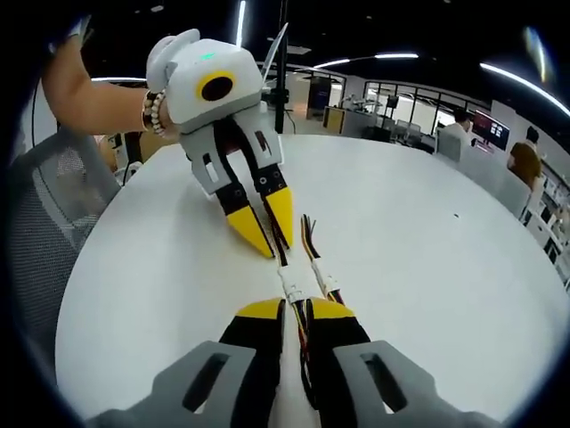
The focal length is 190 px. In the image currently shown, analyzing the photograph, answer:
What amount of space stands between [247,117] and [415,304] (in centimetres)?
21.5

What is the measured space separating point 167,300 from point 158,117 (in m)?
0.18

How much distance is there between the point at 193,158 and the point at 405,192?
33.2 centimetres

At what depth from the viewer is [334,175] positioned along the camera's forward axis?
0.32 meters

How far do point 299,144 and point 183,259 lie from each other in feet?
1.36

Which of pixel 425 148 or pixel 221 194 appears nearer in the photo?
pixel 221 194

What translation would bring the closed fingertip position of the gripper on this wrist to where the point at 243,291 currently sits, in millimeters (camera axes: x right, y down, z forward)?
(-47, 0, 2)

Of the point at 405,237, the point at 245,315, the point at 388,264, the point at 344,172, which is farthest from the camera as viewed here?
the point at 344,172

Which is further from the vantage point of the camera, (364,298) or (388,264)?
(388,264)

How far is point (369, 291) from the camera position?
0.14m

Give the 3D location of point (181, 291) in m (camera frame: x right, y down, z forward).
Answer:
(-0.086, 0.057, 0.120)

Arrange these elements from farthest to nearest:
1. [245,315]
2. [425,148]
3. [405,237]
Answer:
[425,148] > [405,237] > [245,315]

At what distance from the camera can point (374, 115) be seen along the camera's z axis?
4.27m

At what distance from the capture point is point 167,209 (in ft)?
0.66

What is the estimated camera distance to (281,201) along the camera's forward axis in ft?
0.49

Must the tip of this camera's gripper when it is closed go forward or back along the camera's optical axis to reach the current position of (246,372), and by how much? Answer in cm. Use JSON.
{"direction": "back", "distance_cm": 8.1}

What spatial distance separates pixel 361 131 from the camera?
4511 millimetres

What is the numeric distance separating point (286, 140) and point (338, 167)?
0.22 metres

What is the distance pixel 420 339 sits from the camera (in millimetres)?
95

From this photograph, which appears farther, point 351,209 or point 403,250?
point 351,209

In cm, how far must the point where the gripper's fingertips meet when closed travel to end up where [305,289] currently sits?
0.8

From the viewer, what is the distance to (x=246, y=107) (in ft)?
0.45

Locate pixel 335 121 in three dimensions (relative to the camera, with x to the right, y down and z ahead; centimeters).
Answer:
(116.9, -255.1, 449.3)

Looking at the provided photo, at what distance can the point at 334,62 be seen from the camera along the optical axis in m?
4.30

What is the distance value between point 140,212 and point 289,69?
6427 mm

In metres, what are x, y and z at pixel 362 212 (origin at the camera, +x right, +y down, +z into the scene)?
(0.091, -0.006, 0.228)

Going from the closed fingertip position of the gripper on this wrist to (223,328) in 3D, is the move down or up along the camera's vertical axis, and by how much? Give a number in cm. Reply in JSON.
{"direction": "down", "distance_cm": 1.8}
